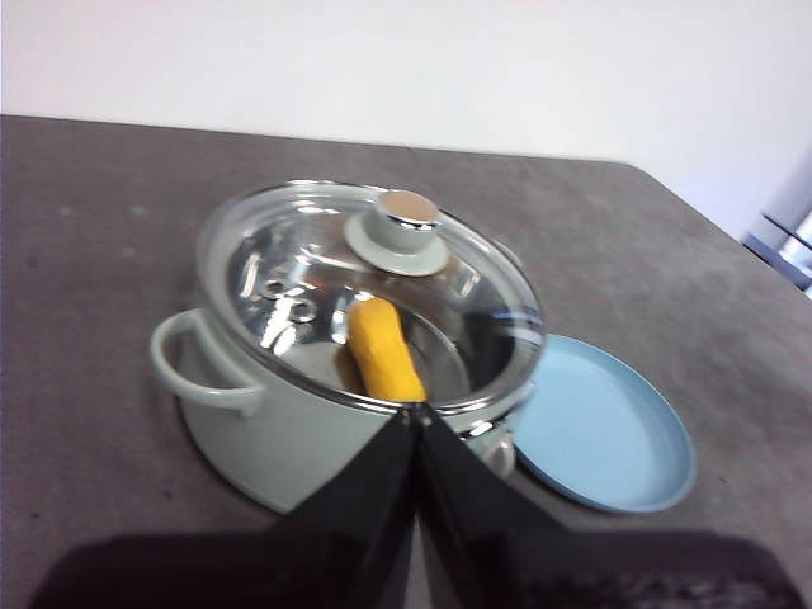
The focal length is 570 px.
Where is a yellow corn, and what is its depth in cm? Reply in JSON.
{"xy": [385, 353], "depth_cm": 42.0}
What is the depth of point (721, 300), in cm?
83.2
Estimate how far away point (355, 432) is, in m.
0.311
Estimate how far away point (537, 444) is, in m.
0.499
